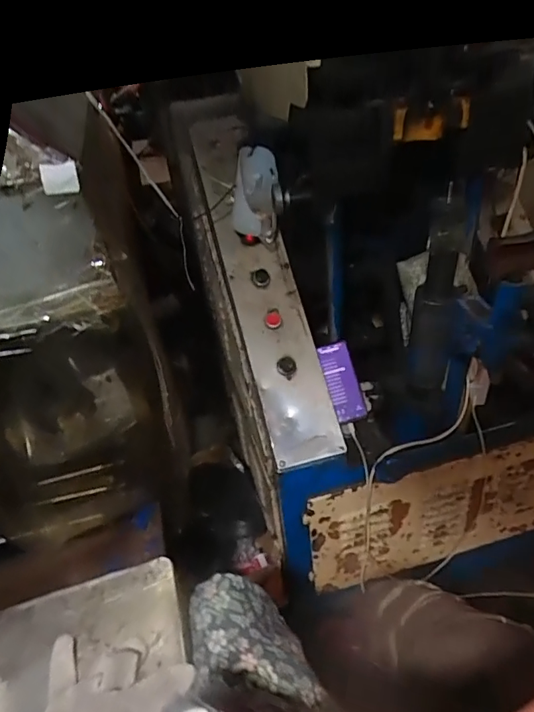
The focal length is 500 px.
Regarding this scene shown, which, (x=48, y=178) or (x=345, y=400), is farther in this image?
(x=345, y=400)

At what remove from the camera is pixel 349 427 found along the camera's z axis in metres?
0.953

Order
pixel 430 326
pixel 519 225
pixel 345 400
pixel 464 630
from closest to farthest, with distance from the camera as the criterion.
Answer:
pixel 464 630 < pixel 430 326 < pixel 345 400 < pixel 519 225

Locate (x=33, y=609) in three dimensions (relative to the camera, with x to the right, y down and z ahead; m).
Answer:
(-0.253, 0.275, 0.540)

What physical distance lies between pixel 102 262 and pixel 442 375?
2.222 ft

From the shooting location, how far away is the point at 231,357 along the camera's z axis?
3.561 feet

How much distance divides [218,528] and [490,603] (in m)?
0.686

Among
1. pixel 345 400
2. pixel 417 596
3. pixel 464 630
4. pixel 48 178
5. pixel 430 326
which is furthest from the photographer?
pixel 345 400

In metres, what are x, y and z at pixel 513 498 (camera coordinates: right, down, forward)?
(0.528, 0.304, 1.066)

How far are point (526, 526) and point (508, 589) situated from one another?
9.14 inches

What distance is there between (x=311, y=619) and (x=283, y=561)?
139 millimetres

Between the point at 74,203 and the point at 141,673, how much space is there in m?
0.444

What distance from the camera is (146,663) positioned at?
48.0 cm

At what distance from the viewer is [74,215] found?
0.468 metres

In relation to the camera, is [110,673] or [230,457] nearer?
[110,673]

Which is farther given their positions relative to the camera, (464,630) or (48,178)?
(464,630)

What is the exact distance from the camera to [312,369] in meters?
0.914

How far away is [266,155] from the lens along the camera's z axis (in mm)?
875

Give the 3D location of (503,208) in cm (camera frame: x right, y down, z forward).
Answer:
(48.9, -30.4, 102.9)

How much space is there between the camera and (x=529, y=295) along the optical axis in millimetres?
636

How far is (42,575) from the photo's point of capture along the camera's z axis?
2.193 feet

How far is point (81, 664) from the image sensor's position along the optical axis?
492mm

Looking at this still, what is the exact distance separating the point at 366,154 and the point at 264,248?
29.6 centimetres
